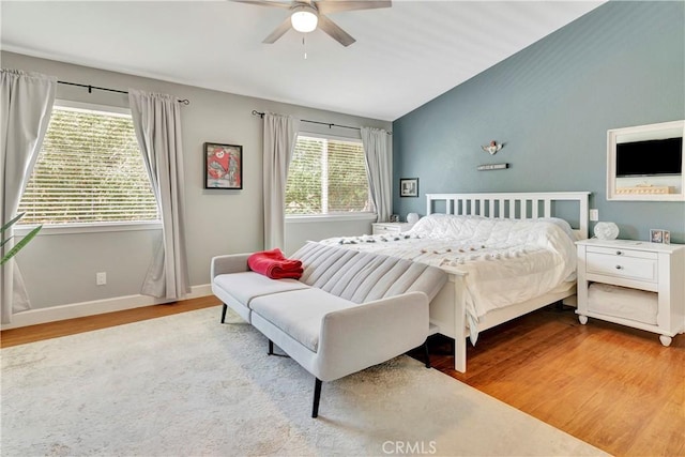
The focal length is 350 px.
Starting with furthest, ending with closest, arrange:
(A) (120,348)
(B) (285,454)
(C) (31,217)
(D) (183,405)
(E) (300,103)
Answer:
(E) (300,103), (C) (31,217), (A) (120,348), (D) (183,405), (B) (285,454)

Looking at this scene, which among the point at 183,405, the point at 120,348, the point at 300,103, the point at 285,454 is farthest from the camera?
the point at 300,103

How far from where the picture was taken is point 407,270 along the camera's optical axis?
2.57 m

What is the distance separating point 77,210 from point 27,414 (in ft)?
7.33

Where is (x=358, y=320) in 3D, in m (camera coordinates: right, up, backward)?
(0.08, -0.49, -1.86)

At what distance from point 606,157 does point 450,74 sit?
6.77 ft

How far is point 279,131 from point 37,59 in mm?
2468

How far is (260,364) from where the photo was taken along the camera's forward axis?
8.21 ft

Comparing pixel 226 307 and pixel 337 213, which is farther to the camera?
pixel 337 213

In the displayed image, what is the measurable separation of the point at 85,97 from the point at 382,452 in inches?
161

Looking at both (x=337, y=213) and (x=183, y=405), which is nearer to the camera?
(x=183, y=405)

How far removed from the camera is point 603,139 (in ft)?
11.5

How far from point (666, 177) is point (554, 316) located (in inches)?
62.9

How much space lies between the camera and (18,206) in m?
3.19

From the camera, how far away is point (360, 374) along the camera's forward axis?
2350 mm

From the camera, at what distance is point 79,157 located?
3.54m

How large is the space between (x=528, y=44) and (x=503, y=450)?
4183 mm

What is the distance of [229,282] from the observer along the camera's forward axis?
9.98 ft

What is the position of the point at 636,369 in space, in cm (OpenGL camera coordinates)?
(205, -98, -243)

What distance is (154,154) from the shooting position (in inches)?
149

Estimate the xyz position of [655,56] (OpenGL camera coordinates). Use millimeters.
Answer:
(2827, 1556, -3146)

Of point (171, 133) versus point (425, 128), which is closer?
point (171, 133)

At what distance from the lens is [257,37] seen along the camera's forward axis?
3.34 meters
